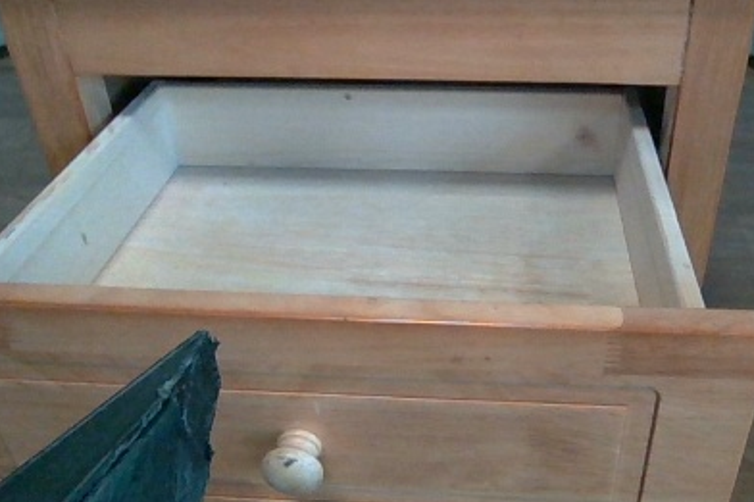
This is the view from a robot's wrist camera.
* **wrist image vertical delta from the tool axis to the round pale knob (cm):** down 18.3
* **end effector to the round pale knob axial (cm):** 13.0
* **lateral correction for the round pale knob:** left
